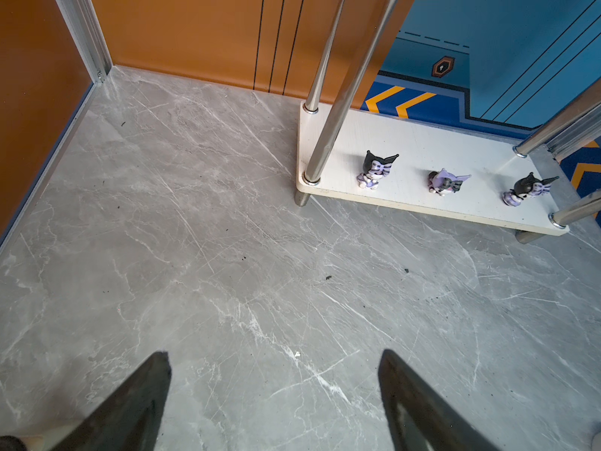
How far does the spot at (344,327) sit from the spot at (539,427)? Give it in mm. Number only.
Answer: 295
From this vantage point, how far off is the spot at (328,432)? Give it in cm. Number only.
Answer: 31.9
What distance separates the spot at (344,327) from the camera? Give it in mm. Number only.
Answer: 382
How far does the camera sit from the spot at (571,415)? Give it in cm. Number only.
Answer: 41.7
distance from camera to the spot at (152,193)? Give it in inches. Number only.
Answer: 15.4
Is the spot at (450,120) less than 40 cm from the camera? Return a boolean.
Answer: false
